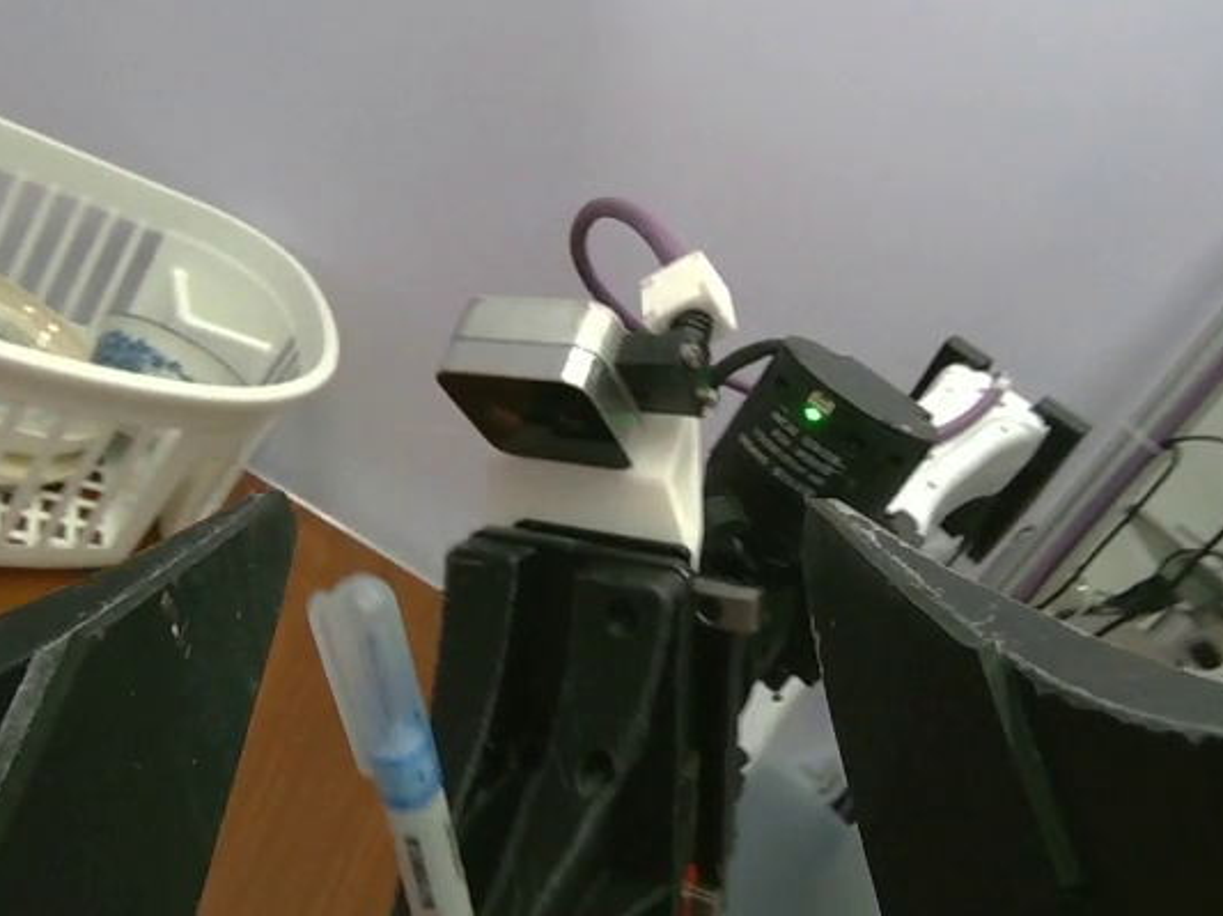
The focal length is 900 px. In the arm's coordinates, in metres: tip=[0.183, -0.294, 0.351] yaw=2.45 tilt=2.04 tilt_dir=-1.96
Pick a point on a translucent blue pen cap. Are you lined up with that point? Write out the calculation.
Translucent blue pen cap: pixel (356, 618)
Where the gripper would land, going straight down: (424, 710)
Gap right in the picture ≈ -0.019 m
Gap up in the picture ≈ -0.004 m
Picture right, in the arm's axes = (cos(yaw), sin(yaw)) = (cos(2.45), sin(2.45)) = (-0.770, 0.638)
Picture up, in the arm's axes = (-sin(yaw), cos(yaw)) = (-0.638, -0.770)
Move = gap right · picture right + gap up · picture up = -0.019 · (-0.770, 0.638) + (-0.004) · (-0.638, -0.770) = (0.017, -0.009) m
Target = tip + move = (0.183, -0.294) + (0.017, -0.009) = (0.200, -0.303) m
Length of the move = √(0.017² + (-0.009)²) = 0.019 m
Lined up (within 0.02 m)? 0.019 < 0.02, so yes
